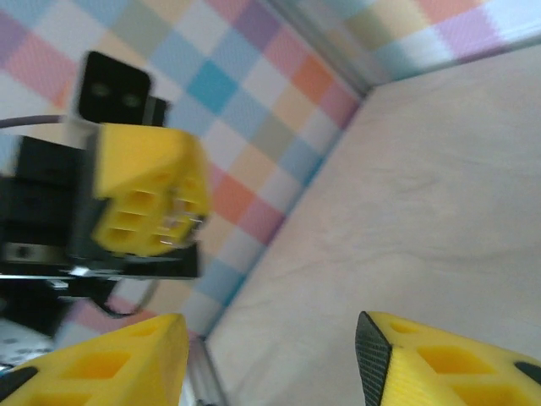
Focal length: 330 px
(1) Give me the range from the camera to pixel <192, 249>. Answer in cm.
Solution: About 19.9 centimeters from the camera.
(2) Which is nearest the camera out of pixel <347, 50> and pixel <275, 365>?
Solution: Pixel <275, 365> sits closer.
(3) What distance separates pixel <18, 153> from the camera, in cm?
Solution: Pixel <18, 153> sits about 15.9 centimeters away.
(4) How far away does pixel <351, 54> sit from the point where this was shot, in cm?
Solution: Its depth is about 76.7 centimeters.
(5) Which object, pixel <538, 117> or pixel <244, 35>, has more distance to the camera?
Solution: Farther: pixel <244, 35>
